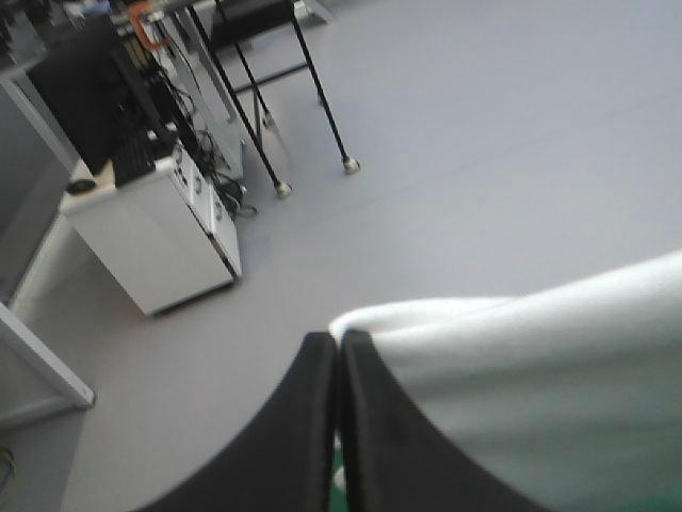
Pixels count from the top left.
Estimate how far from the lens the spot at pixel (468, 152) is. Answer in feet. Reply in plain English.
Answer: Maybe 7.1 ft.
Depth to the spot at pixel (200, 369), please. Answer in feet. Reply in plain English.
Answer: 5.6 ft or so.
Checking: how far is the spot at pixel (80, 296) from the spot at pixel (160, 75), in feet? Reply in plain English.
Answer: approx 3.3 ft
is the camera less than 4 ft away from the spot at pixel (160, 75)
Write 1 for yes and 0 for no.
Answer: 0
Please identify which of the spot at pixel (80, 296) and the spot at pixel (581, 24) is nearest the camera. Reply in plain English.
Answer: It looks like the spot at pixel (80, 296) is nearer.
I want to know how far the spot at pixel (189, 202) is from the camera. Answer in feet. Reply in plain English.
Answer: Roughly 5.8 ft.
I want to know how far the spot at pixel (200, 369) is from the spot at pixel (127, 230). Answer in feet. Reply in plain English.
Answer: Approximately 1.7 ft.
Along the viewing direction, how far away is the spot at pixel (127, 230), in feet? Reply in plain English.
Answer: It's about 5.8 ft away.
